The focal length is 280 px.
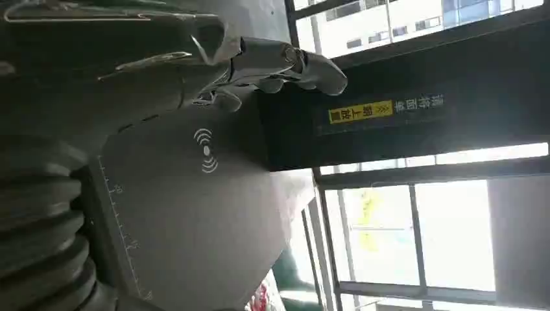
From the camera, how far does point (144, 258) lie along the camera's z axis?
235mm

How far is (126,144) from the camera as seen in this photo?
23.9 centimetres

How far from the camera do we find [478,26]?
356 mm

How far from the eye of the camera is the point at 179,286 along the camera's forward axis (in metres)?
0.269

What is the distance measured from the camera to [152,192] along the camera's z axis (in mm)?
256

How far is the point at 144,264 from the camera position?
0.234 metres
